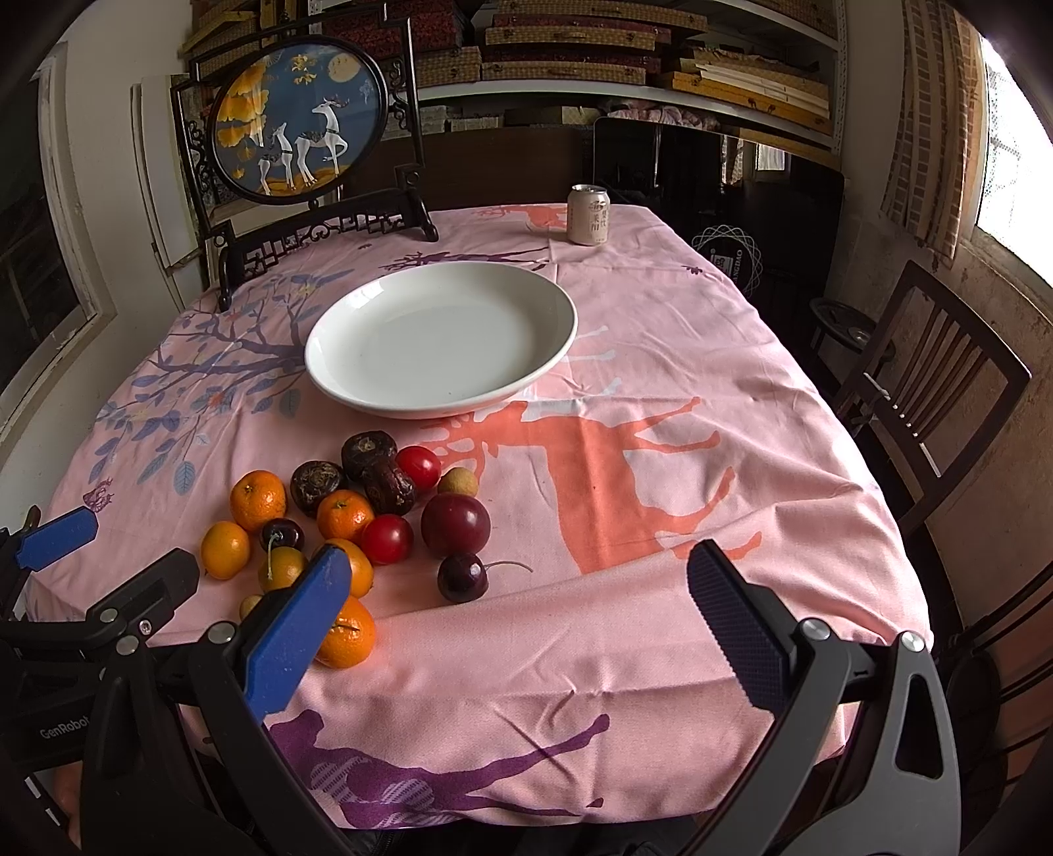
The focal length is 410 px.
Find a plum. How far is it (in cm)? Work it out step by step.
Pixel: (456, 524)
Opposite edges: (420, 525), (490, 525)
Apparent span = 490 - 420 = 70 px
Real span ≈ 4.0 cm
Distance = focal length * real span / apparent span = 410 * 4.0 / 70 = 23.4 cm
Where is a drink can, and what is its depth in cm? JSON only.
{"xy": [590, 214], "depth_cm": 53.9}
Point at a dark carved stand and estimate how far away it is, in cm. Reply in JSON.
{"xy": [300, 122], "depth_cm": 43.3}
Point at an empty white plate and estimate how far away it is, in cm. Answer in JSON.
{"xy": [441, 340], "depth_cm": 38.2}
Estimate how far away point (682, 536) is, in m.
0.235
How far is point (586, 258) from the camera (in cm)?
52.6
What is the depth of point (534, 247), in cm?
56.1
